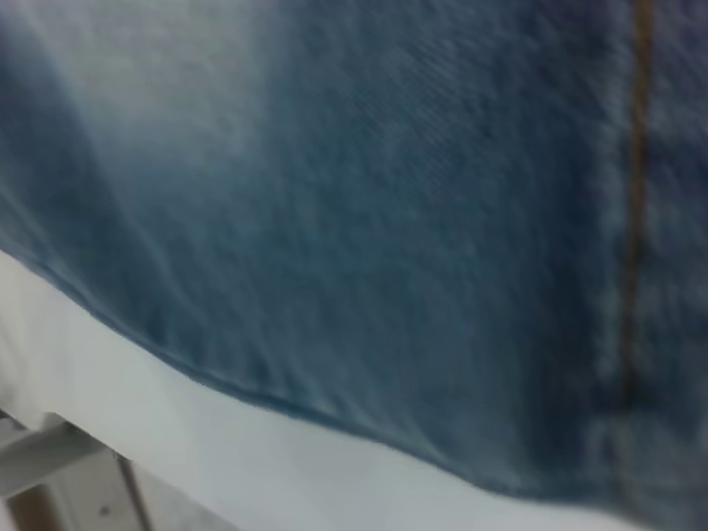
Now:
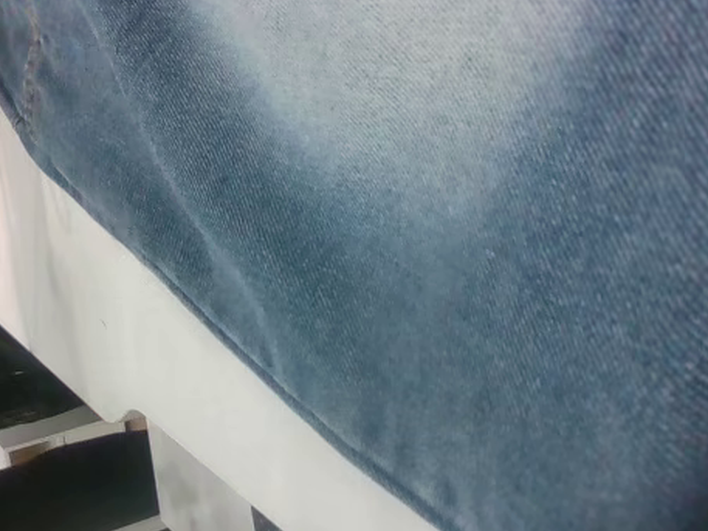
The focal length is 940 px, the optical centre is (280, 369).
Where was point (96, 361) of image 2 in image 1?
[14, 373]
